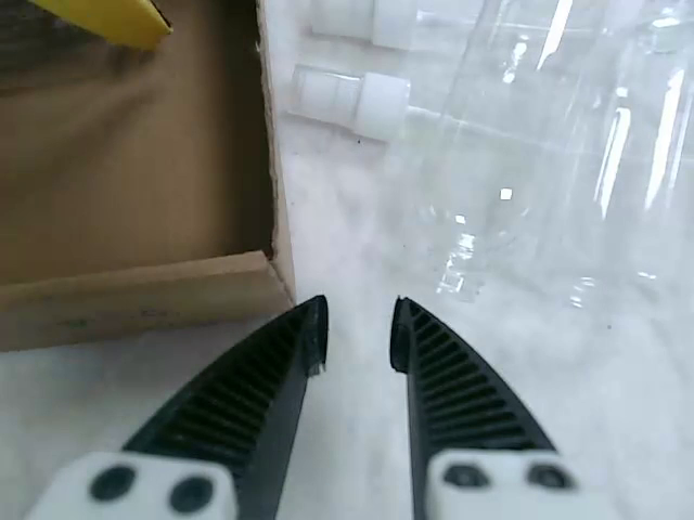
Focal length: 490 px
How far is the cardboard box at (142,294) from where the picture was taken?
12 cm
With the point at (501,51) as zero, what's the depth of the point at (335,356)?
-4 cm
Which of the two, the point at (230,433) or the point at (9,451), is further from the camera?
the point at (9,451)
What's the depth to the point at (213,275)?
11 cm
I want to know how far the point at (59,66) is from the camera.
20 cm
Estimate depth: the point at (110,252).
17 cm
